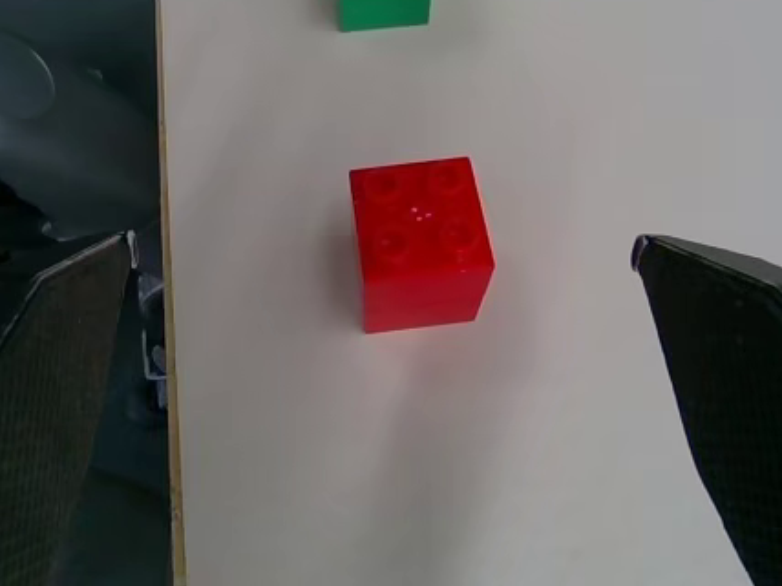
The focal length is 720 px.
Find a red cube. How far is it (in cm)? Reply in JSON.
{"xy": [426, 252], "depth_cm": 16.7}
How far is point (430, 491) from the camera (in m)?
0.18
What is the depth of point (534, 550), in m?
0.17
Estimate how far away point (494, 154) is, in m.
0.22
